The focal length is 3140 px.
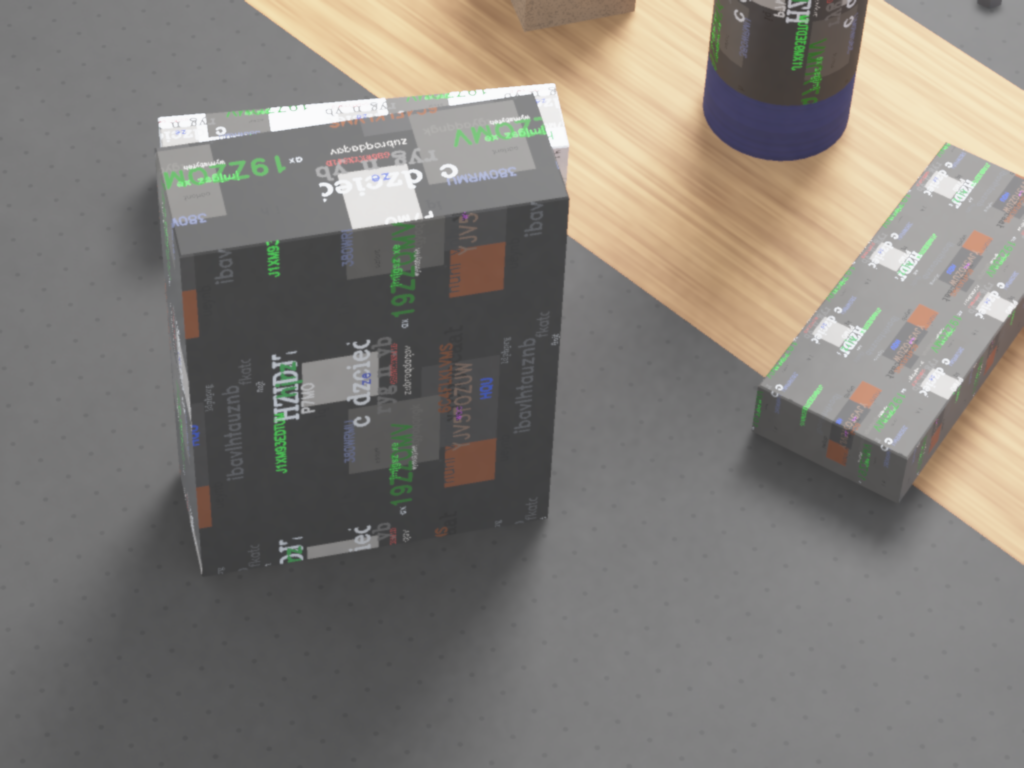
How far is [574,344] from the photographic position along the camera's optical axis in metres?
1.516

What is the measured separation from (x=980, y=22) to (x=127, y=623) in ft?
1.909

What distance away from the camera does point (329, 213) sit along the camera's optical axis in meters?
1.271

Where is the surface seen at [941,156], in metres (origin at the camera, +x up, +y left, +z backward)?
(0.113, -0.213, -1.557)

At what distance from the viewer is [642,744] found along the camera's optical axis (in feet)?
4.493

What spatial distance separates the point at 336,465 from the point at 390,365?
67mm

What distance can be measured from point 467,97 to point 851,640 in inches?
13.77

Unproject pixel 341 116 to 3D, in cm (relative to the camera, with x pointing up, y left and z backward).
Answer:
(13.3, 8.5, -155.6)

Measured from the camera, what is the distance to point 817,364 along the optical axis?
1467 mm

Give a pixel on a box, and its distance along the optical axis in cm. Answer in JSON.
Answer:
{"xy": [364, 329], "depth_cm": 131.4}

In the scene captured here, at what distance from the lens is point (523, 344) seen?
1346 millimetres

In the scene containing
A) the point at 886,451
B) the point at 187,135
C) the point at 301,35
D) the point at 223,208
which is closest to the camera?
the point at 223,208

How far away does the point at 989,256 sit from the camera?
1.515 meters

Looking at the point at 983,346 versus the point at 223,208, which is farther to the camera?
the point at 983,346

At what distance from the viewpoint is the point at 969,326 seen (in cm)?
148.6

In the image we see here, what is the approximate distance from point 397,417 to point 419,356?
4.0cm

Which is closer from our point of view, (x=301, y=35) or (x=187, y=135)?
(x=187, y=135)

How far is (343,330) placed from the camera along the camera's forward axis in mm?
1312
